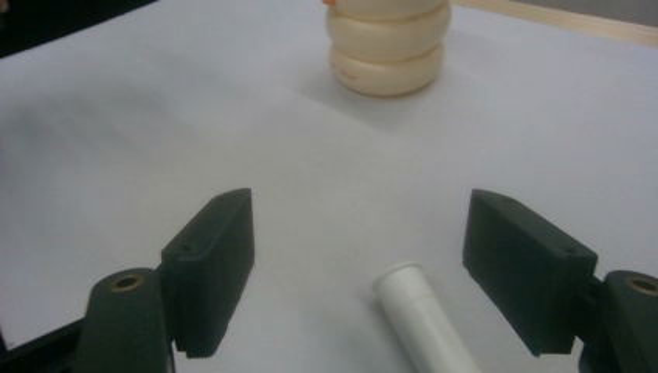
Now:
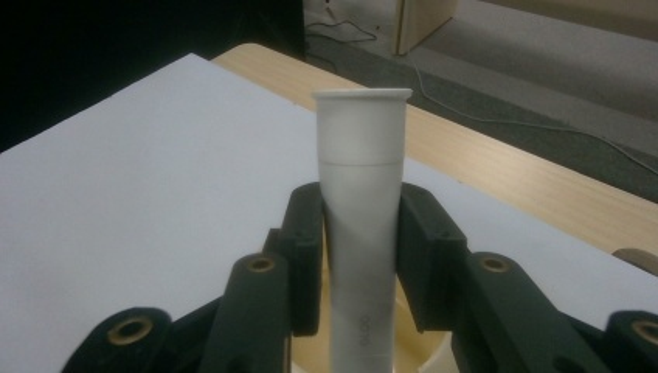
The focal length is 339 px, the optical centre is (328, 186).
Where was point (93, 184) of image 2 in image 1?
[195, 22]
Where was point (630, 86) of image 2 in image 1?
out of view
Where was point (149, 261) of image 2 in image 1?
[242, 49]
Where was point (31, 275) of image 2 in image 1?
[164, 58]
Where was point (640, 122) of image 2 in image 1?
out of view
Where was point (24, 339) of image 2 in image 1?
[167, 79]
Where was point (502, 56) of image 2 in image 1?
hidden
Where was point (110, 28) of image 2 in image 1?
out of view
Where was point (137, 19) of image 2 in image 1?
out of view
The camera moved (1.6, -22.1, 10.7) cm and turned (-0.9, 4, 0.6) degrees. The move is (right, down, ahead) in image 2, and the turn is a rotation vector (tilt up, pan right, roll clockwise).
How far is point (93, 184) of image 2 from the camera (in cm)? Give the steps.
Same point in image 1: (195, 22)
Lens distortion: small
With the camera's turn undone = (195, 22) rotated by (0.9, -4, -0.6) degrees = (164, 12)
Shift in y = 12 − 184 = -172 px
Pixels from centre = 12 − 186 = -174 px
Depth = (focal length × move down − pixels from centre × move ahead) / shift = (339 × (-22.1) − (-174) × 10.7) / (-172) = (-7491.9 − (-1861.8)) / (-172) = -5630.1 / (-172) = 32.7 cm
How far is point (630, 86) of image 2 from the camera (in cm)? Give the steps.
Same point in image 1: out of view, so can't triangulate
Depth by eye ≈ 158.3 cm
